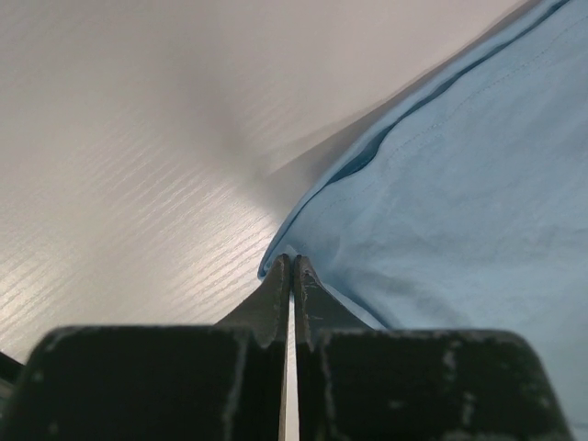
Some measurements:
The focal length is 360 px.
Tell me the distance between the camera and the surface at (464, 257). Answer in centimeters. Leave out the unit.
22.4
How far back from the lens is the surface at (174, 73) (centimeters)? Leave out the unit.
15.1
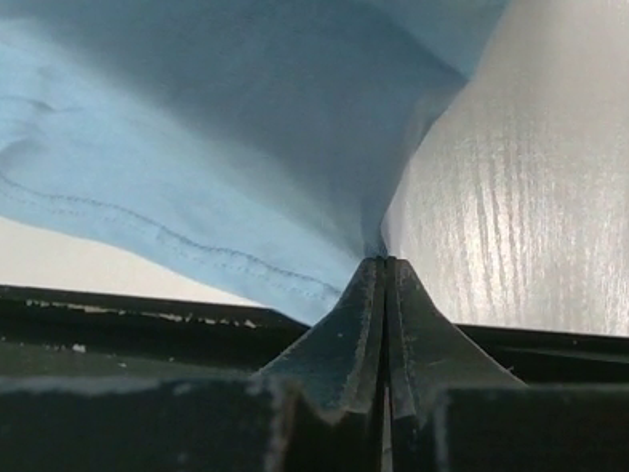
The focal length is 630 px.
Tell me the distance between the camera and the surface at (234, 314). Answer in centimeters. Leave out the unit.
25.5
How far back from the lens is the surface at (29, 308) (centimeters)? Leave out the unit.
29.5
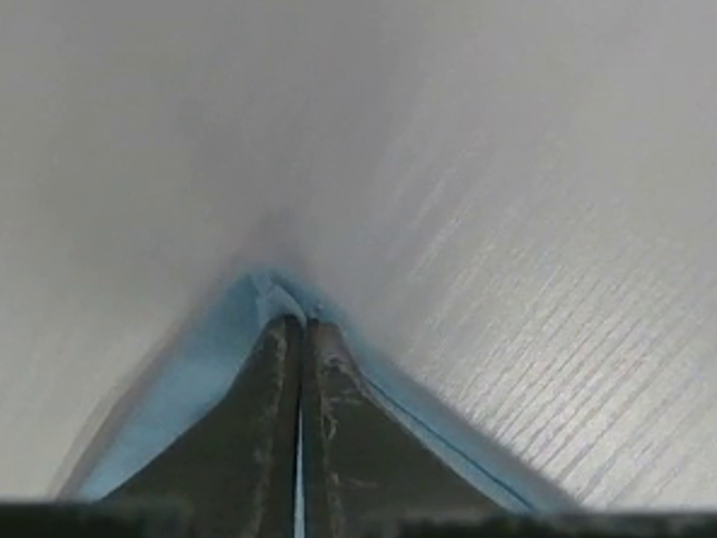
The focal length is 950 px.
Tell me the distance between the camera and the surface at (177, 404). Answer in centimeters. Leave out the unit.
15.6
How far back from the lens is the surface at (650, 131) (centimeters)? Leave out the unit.
14.2
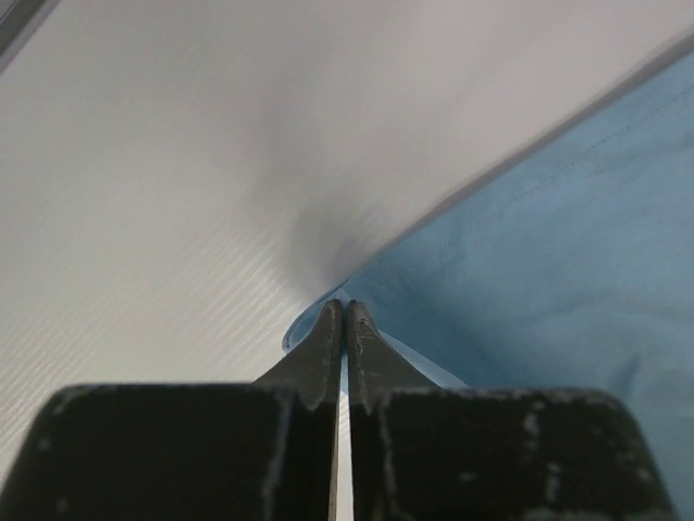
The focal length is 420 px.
Tell me the distance between the camera and the surface at (151, 428). Answer in centimeters. Leave out the unit.
3.3
How far back from the lens is the surface at (428, 328) (centimeters)? Leave out the unit.
21.9
